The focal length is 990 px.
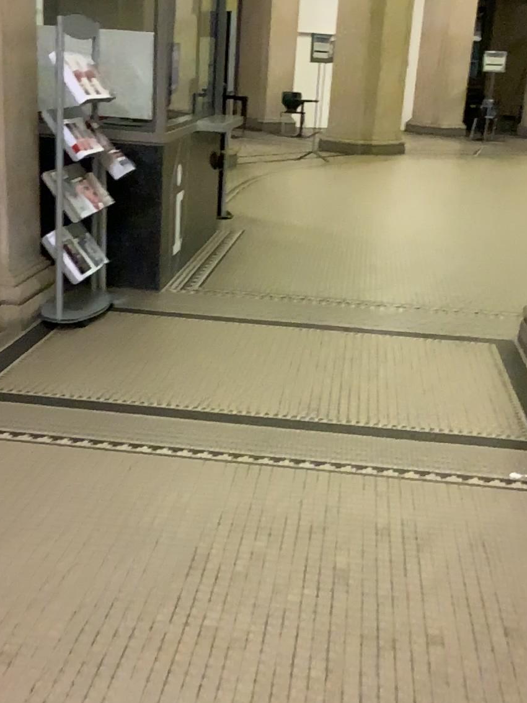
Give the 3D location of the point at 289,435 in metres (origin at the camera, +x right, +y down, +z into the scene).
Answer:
(0.11, 0.34, 4.00)

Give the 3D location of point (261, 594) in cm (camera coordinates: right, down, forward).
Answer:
(0, 70, 283)

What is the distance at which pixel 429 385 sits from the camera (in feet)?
15.4

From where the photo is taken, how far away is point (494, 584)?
9.76 ft

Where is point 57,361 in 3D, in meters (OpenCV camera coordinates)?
(-1.00, 0.05, 4.77)

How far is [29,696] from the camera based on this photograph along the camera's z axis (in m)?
2.30

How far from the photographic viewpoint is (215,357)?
195 inches

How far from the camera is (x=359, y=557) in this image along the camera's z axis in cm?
309

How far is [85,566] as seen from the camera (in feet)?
9.56

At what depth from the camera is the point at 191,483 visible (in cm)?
354

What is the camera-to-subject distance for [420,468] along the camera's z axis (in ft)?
12.4

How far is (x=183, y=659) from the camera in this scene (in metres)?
2.49
